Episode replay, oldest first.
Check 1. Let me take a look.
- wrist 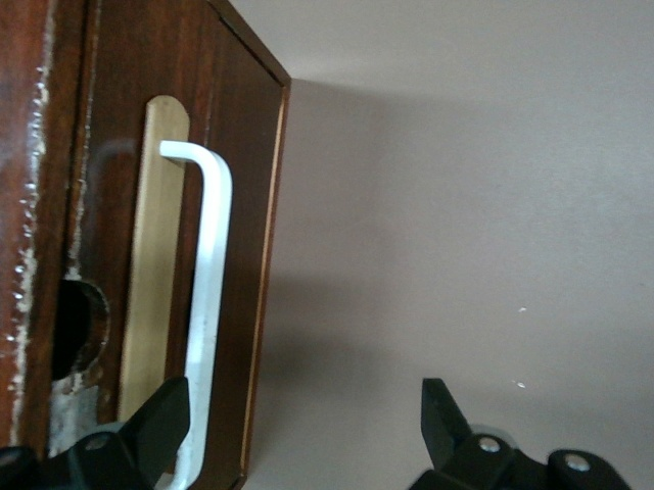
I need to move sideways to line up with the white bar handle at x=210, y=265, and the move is 42 millimeters to the left.
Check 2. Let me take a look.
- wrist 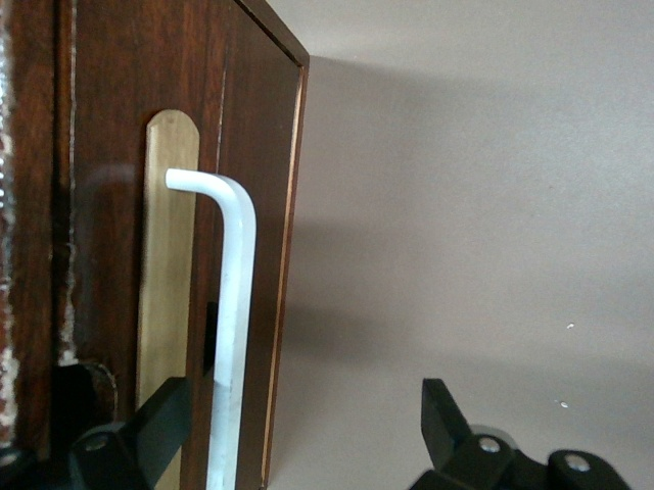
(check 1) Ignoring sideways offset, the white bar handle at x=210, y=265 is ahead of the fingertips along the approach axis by 14 millimeters.
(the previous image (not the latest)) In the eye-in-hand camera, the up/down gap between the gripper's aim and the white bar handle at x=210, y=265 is 54 millimeters up.
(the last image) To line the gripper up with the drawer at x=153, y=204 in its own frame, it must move 80 millimeters up.
